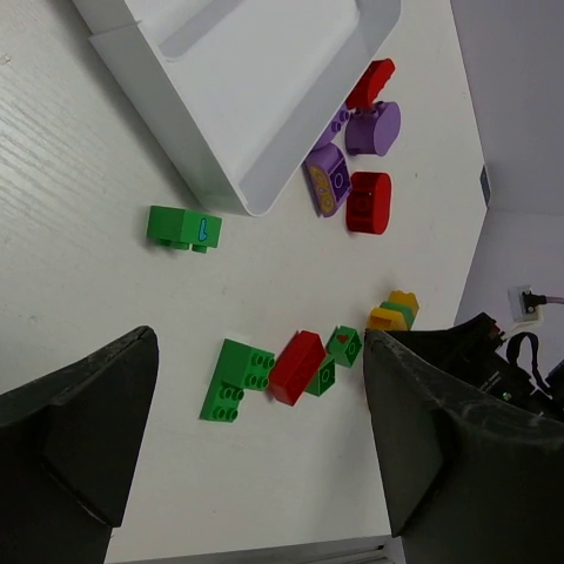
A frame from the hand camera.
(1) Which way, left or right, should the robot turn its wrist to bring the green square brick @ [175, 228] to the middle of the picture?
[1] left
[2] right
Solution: [1]
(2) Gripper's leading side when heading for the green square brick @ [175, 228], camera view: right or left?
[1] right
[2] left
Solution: [2]
